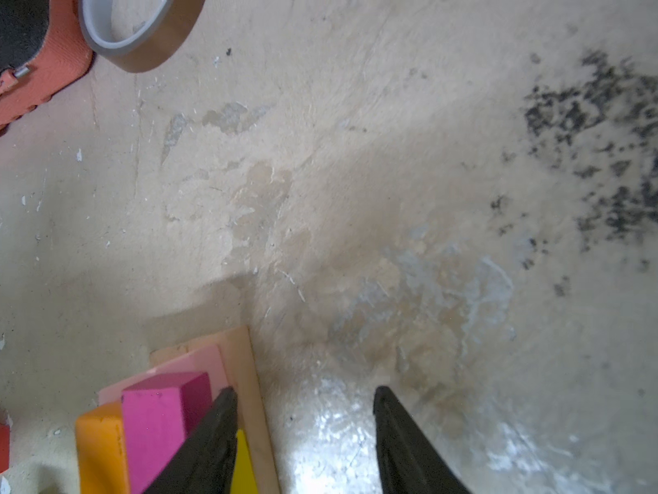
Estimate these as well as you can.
How far away does the magenta brick located at 157,427 sit from the point where this was shot, in inches? Leave out the unit. 3.5
Find the distance between the surface at 372,361 and the camera. I need it in inches. Leave out the unit. 4.4
Does the surface at 91,376 fall at a range of less than 3 inches from the camera? (yes/no) no
Please verify whether the lens is less than 3 inches from the surface at 55,426. (yes/no) no
What is the depth value of the surface at 116,134, in inches? Leave out the unit. 6.4
Taking 3 inches as the threshold, is the surface at 451,285 beyond it from the camera? (yes/no) yes
Which one is closer up, the surface at 98,61 or the surface at 555,283? surface at 555,283
